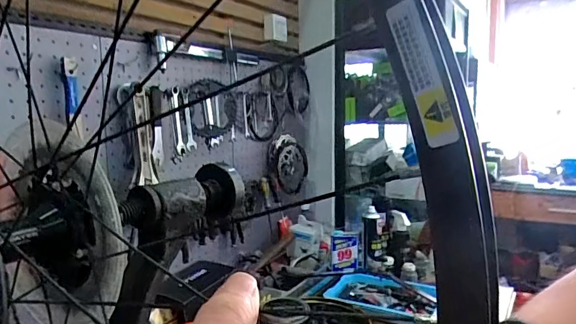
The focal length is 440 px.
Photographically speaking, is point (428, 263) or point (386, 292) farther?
point (428, 263)

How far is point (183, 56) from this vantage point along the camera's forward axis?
3.631 feet

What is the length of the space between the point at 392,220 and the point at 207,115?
743mm

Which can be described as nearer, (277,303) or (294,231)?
(277,303)

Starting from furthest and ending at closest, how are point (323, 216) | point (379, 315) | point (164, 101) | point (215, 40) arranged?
point (323, 216), point (215, 40), point (379, 315), point (164, 101)

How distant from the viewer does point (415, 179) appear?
5.556 feet

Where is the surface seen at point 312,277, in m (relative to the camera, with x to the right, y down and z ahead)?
(0.076, 0.364, 1.379)

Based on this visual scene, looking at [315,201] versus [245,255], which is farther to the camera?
[315,201]

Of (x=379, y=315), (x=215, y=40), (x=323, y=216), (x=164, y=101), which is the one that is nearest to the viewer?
(x=164, y=101)

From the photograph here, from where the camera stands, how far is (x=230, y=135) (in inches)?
52.21

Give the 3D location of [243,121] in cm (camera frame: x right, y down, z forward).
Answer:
(-14.0, -12.7, 136.1)

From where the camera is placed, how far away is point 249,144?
1427mm

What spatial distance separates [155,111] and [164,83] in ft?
0.255

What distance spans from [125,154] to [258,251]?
0.626 m

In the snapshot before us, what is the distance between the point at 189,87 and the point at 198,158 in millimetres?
197

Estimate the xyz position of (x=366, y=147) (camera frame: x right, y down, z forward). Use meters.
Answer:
(0.325, -0.061, 1.813)

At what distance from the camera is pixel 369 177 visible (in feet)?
5.876

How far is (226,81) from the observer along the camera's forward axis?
1262mm

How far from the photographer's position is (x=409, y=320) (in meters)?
1.209

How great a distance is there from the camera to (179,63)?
43.21 inches

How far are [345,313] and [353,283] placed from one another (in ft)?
0.629

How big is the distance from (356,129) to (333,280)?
0.757 metres

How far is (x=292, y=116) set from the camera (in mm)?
1620
